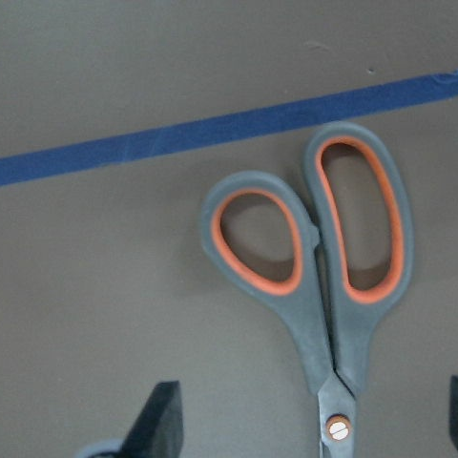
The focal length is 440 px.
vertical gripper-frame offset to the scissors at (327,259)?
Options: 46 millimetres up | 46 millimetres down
46 millimetres up
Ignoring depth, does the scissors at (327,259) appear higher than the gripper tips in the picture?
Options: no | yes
yes
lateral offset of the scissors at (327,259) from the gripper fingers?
6 millimetres right
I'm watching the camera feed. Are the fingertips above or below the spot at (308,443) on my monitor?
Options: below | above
above
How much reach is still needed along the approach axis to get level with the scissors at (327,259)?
12 millimetres
